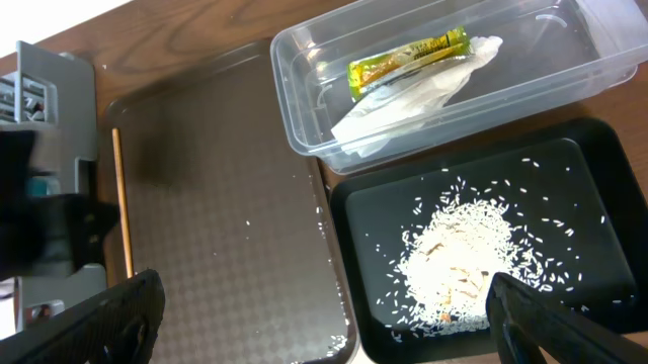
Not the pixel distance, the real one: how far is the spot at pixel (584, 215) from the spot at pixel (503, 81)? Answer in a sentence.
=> The estimated distance from the spot at pixel (503, 81) to the spot at pixel (584, 215) is 160 mm.
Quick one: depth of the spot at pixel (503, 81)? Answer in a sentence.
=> The image puts the spot at pixel (503, 81) at a depth of 357 mm.
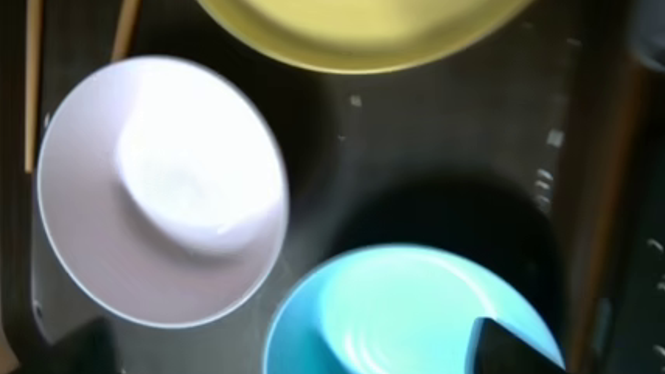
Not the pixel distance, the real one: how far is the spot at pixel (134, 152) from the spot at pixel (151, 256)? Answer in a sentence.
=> The estimated distance from the spot at pixel (151, 256) to the spot at pixel (134, 152) is 54 mm.
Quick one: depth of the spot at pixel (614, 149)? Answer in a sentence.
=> The image puts the spot at pixel (614, 149) at a depth of 225 mm.
